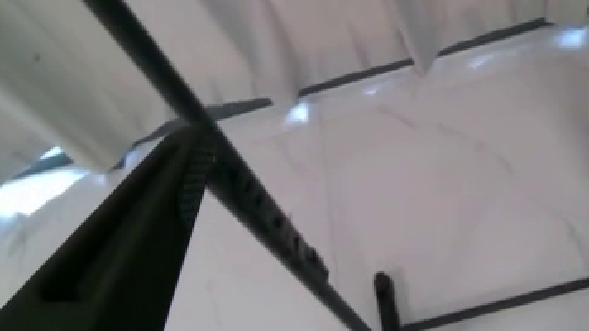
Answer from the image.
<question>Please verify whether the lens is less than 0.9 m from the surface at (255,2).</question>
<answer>no</answer>
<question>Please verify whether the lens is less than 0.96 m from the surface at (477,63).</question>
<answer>no</answer>
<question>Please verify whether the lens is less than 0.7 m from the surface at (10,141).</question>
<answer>no</answer>
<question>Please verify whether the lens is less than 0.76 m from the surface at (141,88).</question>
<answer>no</answer>
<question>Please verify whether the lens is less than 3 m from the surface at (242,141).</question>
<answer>yes</answer>
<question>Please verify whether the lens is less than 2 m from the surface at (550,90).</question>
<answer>yes</answer>
